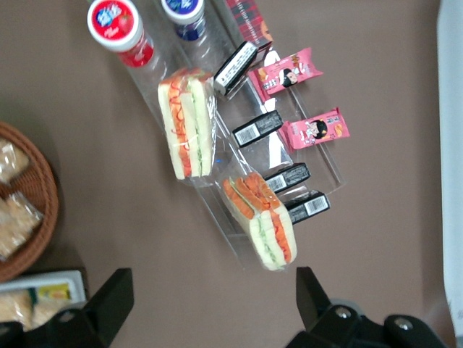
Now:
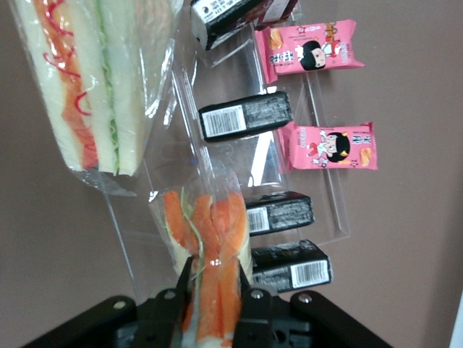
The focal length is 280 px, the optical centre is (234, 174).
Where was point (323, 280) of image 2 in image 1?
[325, 207]
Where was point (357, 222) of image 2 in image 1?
[350, 174]
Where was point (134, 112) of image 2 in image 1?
[209, 143]
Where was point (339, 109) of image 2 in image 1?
[317, 102]
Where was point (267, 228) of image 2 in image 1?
[285, 185]
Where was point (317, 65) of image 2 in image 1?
[292, 82]
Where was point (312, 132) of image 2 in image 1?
[300, 124]
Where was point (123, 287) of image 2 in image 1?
[206, 254]
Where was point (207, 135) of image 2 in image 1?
[240, 144]
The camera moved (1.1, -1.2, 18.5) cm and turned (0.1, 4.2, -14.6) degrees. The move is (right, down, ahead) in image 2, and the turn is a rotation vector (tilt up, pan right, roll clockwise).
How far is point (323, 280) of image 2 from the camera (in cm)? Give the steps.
Match in image 1: (325, 207)
Lens distortion: small
Without the rotation = (325, 207) rotated by (-0.1, -4.2, 14.6) degrees = (292, 226)
Shift in y = 226 - 280 = -54 px
Pixels from centre = 226 - 174 = 52 px
Depth = (focal length * move down - pixels from centre * move ahead) / shift = (280 * (-1.2) - 52 * 18.5) / (-54) = (-336 - 962) / (-54) = -1298 / (-54) = 24.0 cm
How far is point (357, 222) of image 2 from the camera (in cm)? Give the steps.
Match in image 1: (350, 174)
Lens distortion: small
Without the rotation = (350, 174) rotated by (-0.1, -4.2, 14.6) degrees = (323, 200)
Shift in x = 323 - 357 = -34 px
Pixels from centre = 323 - 234 = 89 px
Depth = (focal length * move right - pixels from centre * move ahead) / shift = (280 * 1.1 - 89 * 18.5) / (-34) = (308 - 1646.5) / (-34) = -1338.5 / (-34) = 39.4 cm
